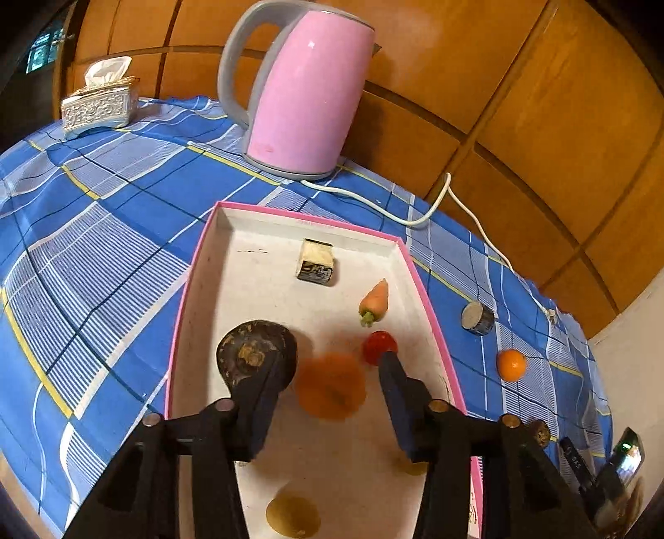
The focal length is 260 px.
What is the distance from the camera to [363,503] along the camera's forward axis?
4.61 inches

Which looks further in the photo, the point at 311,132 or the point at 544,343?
the point at 544,343

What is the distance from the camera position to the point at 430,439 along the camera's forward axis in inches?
2.54

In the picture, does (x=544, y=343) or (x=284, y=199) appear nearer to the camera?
(x=284, y=199)

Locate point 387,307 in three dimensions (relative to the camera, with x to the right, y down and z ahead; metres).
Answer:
(0.049, 0.015, 0.211)

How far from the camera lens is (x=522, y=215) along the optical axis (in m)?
0.404

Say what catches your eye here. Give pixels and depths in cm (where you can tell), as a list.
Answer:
- little carrot [376, 301]: 20.4 cm
- dark-sided cube [316, 261]: 19.4 cm
- blurred orange fruit [330, 392]: 15.2 cm
- small red tomato [380, 346]
- pink kettle [305, 89]: 22.4 cm
- small tin [477, 318]: 25.1 cm

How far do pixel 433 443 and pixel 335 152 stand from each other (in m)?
0.351

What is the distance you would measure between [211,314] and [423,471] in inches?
7.49

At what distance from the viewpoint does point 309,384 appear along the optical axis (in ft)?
0.505

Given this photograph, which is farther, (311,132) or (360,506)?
(311,132)

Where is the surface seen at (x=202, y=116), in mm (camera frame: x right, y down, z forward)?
(-259, -352, 384)

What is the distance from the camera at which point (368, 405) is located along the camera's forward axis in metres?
0.164

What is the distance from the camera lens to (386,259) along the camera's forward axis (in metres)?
0.264

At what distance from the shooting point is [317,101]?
0.783 ft

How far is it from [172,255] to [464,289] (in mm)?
347

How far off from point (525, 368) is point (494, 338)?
2.58 inches

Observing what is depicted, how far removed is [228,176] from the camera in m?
0.274
